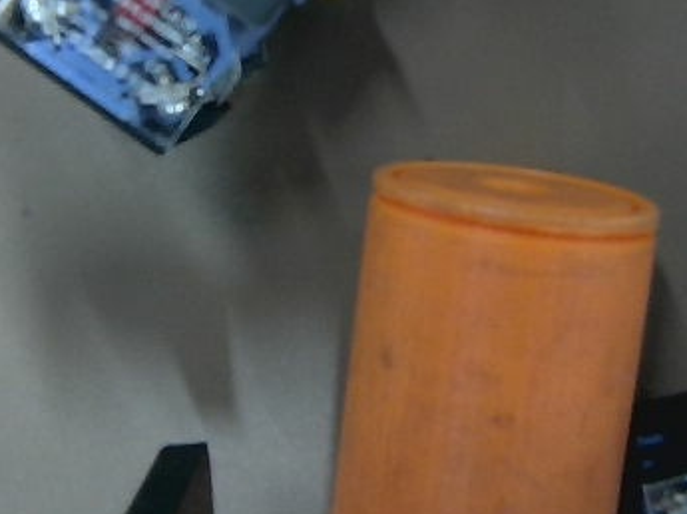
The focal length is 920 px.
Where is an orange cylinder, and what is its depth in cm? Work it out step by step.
Location: (508, 275)
Edge pixels: (350, 376), (628, 412)
Apparent size = √((628 - 350)² + (412 - 376)²) = 280 px
Actual size ≈ 4.3 cm
Depth = focal length × actual size / apparent size = 920 × 4.3 / 280 = 14.1 cm
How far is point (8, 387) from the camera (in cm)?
16.9
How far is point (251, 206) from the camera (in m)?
0.17
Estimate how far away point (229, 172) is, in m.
0.17
